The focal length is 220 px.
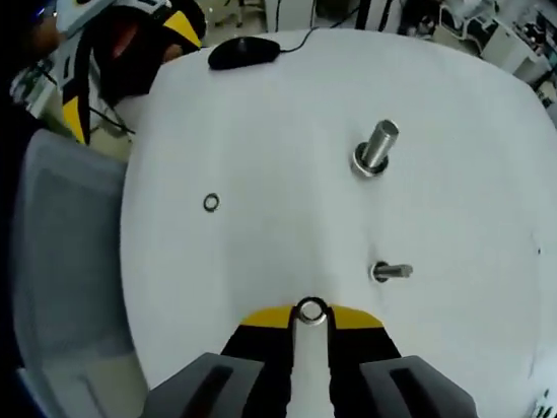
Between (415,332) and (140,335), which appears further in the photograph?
(140,335)

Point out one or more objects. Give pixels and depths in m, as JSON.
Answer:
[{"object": "washer", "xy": [311, 301], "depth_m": 0.122}]

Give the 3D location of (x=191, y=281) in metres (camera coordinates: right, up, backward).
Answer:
(-0.084, -0.067, -0.184)

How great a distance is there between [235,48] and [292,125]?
0.166 m

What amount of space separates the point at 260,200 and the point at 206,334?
0.137 metres

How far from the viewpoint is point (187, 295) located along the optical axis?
18.1cm

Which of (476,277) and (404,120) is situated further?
(404,120)

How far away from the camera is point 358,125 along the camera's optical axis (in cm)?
21.5

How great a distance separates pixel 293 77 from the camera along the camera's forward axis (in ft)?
0.812

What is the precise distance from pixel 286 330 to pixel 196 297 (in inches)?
5.26

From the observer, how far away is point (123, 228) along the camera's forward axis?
0.210 metres

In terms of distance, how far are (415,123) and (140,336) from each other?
0.408 metres

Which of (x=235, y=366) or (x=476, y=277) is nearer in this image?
(x=235, y=366)

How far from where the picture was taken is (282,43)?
27.9 centimetres

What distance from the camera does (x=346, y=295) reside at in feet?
0.547

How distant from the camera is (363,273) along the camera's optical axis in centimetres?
17.0

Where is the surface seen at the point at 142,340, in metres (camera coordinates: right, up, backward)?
(-0.156, -0.141, -0.170)

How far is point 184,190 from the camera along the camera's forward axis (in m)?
0.213
